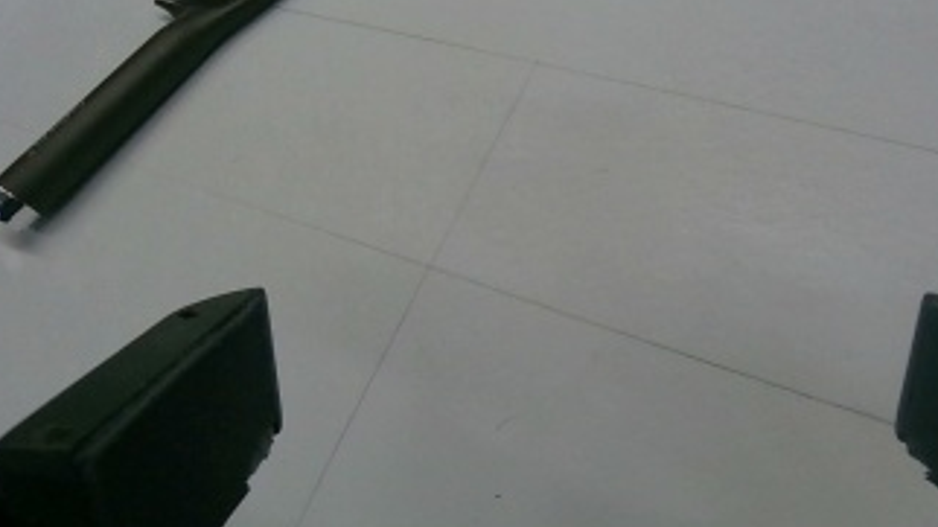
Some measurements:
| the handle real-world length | 113 mm |
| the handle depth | 237 mm |
